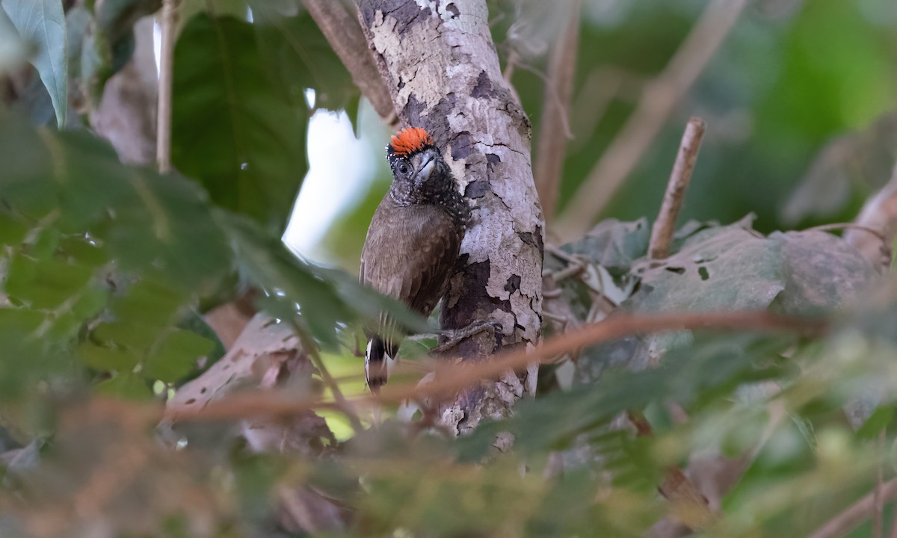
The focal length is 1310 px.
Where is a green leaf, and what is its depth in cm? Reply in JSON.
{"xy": [236, 122], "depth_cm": 48.8}
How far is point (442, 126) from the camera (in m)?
0.377
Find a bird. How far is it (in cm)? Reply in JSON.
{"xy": [411, 240], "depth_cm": 44.1}
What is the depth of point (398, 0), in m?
0.383
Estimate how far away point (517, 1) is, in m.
0.468
